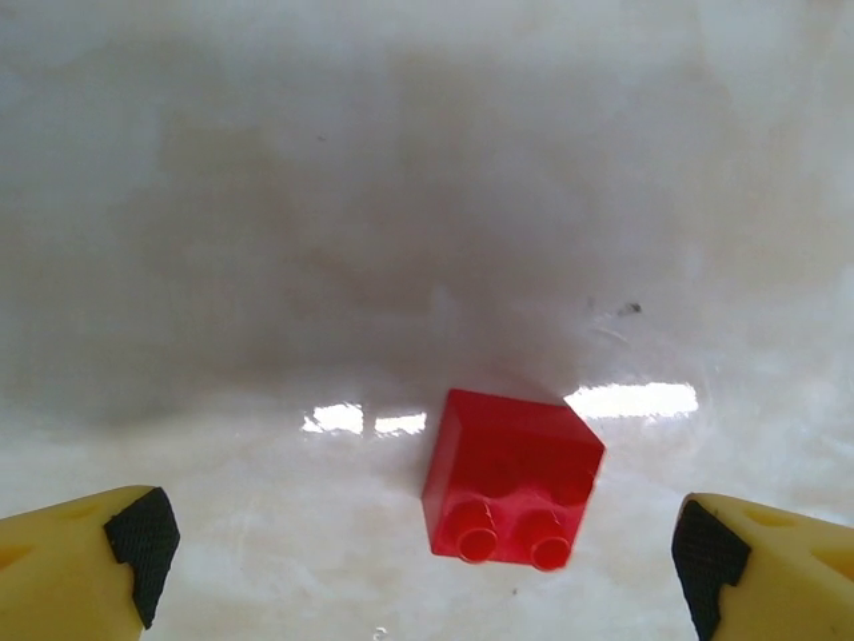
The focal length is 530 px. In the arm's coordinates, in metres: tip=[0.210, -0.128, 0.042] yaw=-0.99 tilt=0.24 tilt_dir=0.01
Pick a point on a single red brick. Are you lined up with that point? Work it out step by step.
Single red brick: pixel (514, 484)
Going straight down, the gripper lands at: (404, 436)
Gap right in the image ≈ 0.021 m
Gap up in the image ≈ -0.003 m
Image right, in the arm's axes = (cos(yaw), sin(yaw)) = (cos(-0.99), sin(-0.99)) = (0.549, -0.836)
Image up, in the arm's axes = (-sin(yaw), cos(yaw)) = (0.836, 0.549)
Move = gap right · image right + gap up · image up = 0.021 · (0.549, -0.836) + (-0.003) · (0.836, 0.549) = (0.009, -0.019) m
New position = tip + move = (0.210, -0.128) + (0.009, -0.019) = (0.219, -0.147) m
Length of the move = √(0.009² + (-0.019)²) = 0.021 m
Lined up (within 0.02 m)? 0.021 ≥ 0.02, so no
